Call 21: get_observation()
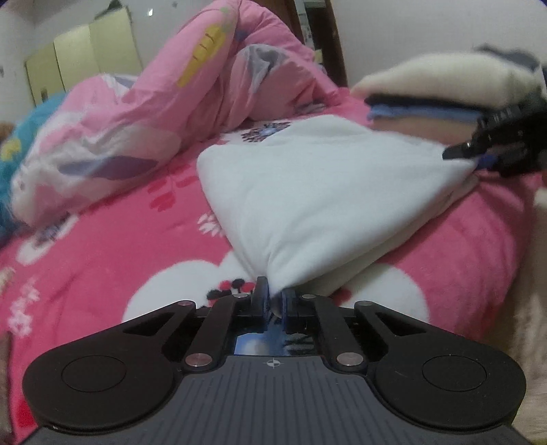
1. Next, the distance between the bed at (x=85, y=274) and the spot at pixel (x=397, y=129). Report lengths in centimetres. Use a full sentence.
The distance separating the bed at (x=85, y=274) and the spot at pixel (x=397, y=129) is roughly 49cm.
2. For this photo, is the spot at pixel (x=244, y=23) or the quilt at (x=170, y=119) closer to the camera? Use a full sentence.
From the camera's viewpoint, the closer of the spot at pixel (x=244, y=23) and the quilt at (x=170, y=119) is the quilt at (x=170, y=119).
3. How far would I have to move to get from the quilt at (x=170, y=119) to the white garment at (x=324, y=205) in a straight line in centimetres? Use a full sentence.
Taking depth into account, the quilt at (x=170, y=119) and the white garment at (x=324, y=205) are 43cm apart.
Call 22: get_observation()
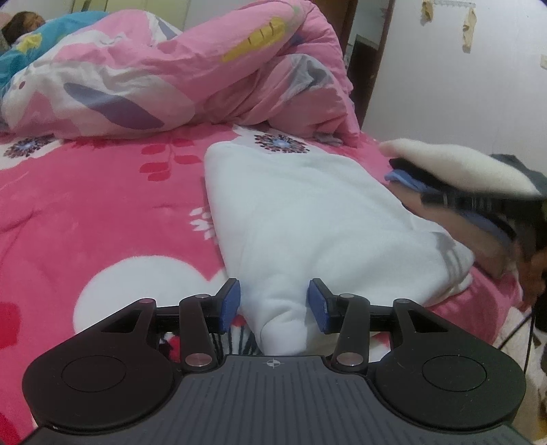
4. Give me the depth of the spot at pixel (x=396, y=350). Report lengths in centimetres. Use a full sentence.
The z-distance from the camera to the spot at pixel (x=396, y=350) is 6cm.
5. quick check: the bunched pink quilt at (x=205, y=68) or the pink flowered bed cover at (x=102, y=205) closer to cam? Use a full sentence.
Checking the bunched pink quilt at (x=205, y=68) against the pink flowered bed cover at (x=102, y=205), the one with less depth is the pink flowered bed cover.
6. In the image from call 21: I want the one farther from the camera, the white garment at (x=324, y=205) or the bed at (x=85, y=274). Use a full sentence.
Checking the white garment at (x=324, y=205) against the bed at (x=85, y=274), the farther from the camera turns out to be the bed.
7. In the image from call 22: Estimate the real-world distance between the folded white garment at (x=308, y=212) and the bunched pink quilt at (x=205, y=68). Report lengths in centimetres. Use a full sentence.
distance from the folded white garment at (x=308, y=212) to the bunched pink quilt at (x=205, y=68) is roughly 37cm
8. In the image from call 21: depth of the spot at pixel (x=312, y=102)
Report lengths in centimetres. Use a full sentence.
The image puts the spot at pixel (x=312, y=102) at a depth of 65cm.
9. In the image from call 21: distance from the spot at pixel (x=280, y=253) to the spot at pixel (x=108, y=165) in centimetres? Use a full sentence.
The real-world distance between the spot at pixel (x=280, y=253) and the spot at pixel (x=108, y=165) is approximately 44cm.
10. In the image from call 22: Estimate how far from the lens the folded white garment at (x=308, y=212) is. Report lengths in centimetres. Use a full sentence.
The distance between the lens and the folded white garment at (x=308, y=212) is 20cm.
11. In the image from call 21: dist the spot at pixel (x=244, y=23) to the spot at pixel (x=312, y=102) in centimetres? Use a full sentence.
The actual distance between the spot at pixel (x=244, y=23) and the spot at pixel (x=312, y=102) is close to 36cm.
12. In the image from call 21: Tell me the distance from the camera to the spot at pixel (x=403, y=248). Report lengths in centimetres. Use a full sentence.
The image puts the spot at pixel (x=403, y=248) at a depth of 17cm.
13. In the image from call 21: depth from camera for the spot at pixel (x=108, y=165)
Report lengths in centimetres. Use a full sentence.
The camera is separated from the spot at pixel (x=108, y=165) by 41cm.
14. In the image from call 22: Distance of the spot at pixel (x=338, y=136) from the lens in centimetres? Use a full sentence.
The spot at pixel (x=338, y=136) has a depth from the camera of 67cm.
